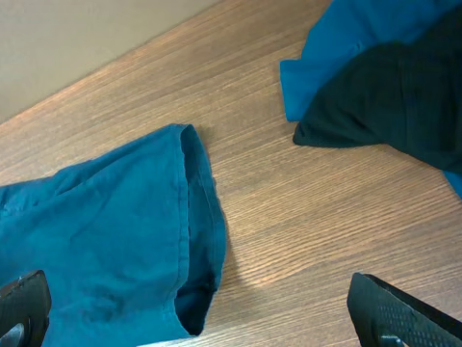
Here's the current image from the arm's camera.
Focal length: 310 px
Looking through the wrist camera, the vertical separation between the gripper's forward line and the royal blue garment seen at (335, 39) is sixty-three millimetres up.
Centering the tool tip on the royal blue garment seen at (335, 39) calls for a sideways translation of one hundred forty-nine millimetres right.
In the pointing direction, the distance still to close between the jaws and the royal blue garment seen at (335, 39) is three hundred twenty-three millimetres.
